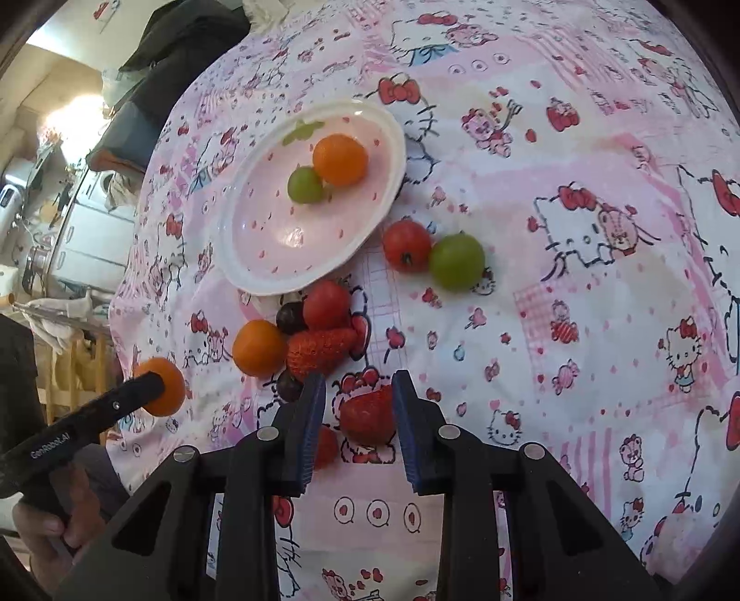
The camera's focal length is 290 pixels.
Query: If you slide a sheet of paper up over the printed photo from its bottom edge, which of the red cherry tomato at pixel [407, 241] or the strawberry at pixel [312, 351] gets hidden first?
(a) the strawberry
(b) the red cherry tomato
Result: (a)
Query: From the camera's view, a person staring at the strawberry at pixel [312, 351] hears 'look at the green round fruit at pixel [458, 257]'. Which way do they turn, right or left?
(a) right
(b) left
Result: (a)
